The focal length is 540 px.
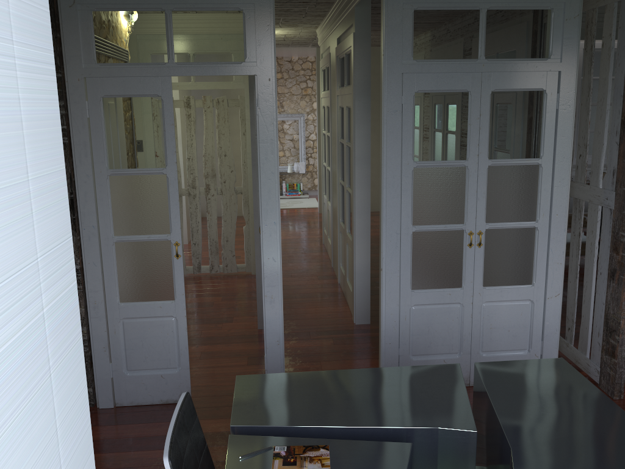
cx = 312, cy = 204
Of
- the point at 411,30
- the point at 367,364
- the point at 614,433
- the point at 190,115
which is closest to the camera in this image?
the point at 614,433

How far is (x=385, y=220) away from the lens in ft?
11.8

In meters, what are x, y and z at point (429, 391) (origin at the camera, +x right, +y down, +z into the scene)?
(0.55, 0.88, 2.55)

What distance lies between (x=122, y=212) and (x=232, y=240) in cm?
302

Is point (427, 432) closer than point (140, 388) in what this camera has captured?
Yes

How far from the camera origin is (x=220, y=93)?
955cm

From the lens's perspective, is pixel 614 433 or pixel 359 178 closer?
pixel 614 433

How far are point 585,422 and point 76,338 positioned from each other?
7.65 feet

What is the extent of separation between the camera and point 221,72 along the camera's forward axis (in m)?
3.32

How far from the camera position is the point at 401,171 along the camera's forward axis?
3.55 meters

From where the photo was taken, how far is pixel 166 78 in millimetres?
3310

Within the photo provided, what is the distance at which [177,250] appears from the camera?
351 cm

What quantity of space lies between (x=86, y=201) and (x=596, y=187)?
3.42 m

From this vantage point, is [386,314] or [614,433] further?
[386,314]

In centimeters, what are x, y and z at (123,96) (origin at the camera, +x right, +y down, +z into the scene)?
(-116, -66, 332)

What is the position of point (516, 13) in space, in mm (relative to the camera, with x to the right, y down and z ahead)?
(1292, -1209, 3421)

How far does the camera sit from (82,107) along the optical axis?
3.29 metres

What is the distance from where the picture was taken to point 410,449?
2.12m

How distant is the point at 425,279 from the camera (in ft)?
12.1

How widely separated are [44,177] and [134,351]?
3.40m

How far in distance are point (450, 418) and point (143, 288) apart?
2.14 meters

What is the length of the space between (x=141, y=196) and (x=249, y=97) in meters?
1.49

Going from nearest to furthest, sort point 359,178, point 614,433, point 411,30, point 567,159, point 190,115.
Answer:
point 614,433, point 411,30, point 567,159, point 359,178, point 190,115
